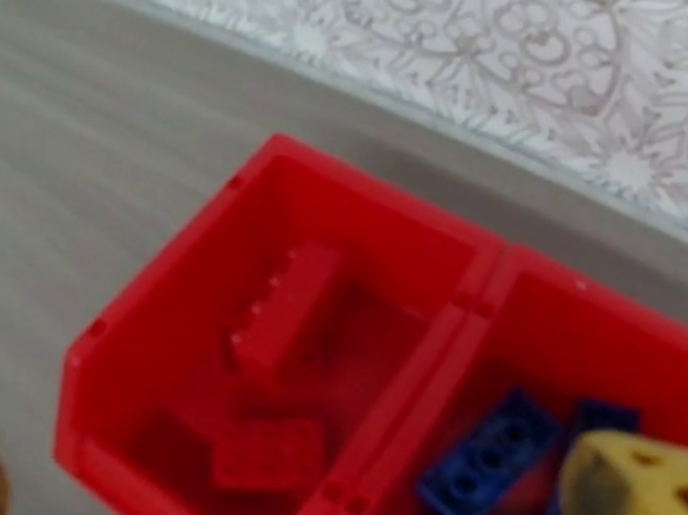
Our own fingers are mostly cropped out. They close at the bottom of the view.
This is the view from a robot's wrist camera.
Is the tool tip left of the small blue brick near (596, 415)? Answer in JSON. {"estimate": true}
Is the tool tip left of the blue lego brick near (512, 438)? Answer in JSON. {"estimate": true}
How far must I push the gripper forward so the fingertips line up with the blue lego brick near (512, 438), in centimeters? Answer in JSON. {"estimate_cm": 11.5}
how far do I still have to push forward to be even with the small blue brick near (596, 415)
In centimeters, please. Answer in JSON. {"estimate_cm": 11.6}
